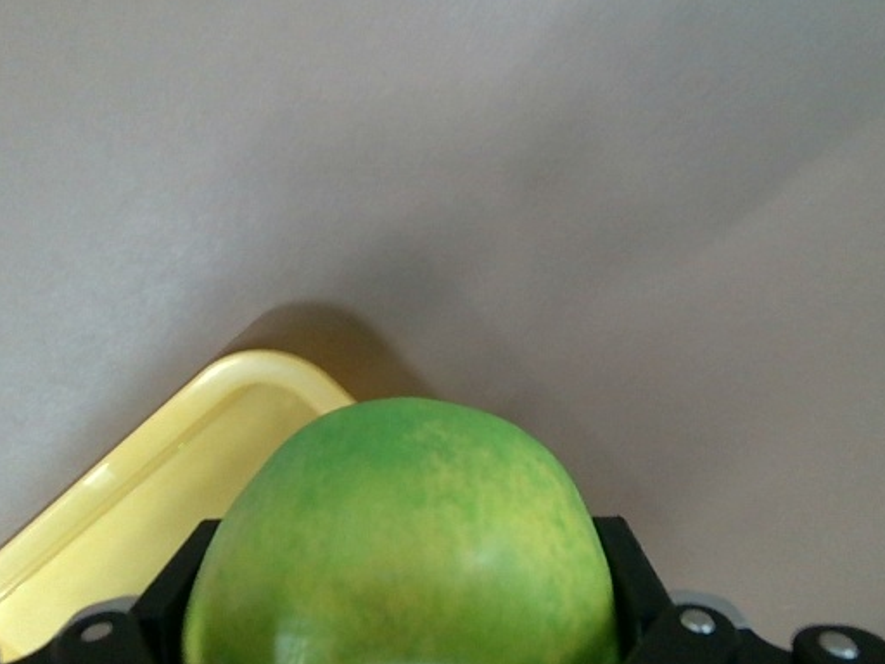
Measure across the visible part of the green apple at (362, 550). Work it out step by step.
Real span: about 7.2 cm
Edge pixels: (208, 550), (600, 550)
Span in pixels = 600 - 208 = 392 px
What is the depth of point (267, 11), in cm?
24.7
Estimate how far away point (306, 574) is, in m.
0.105
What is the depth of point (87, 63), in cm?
25.5
